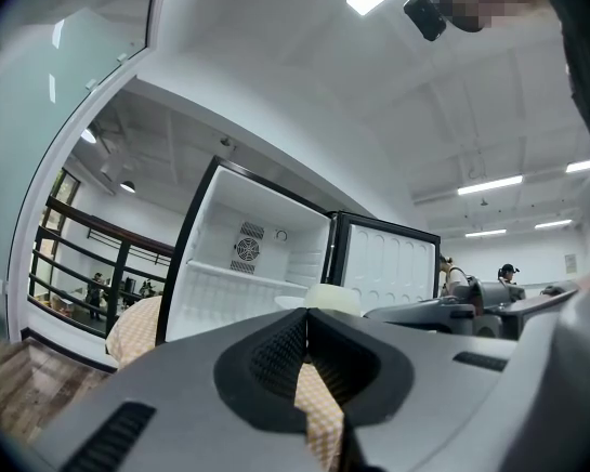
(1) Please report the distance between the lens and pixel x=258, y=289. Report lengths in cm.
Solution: 59.2 centimetres
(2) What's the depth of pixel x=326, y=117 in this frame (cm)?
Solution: 200.4 centimetres
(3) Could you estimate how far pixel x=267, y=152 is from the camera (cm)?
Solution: 155.0 centimetres
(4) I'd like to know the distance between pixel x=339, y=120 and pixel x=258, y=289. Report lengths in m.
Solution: 2.665 metres
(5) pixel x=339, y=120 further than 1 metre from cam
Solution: Yes
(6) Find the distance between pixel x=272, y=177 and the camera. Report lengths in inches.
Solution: 128.5 inches
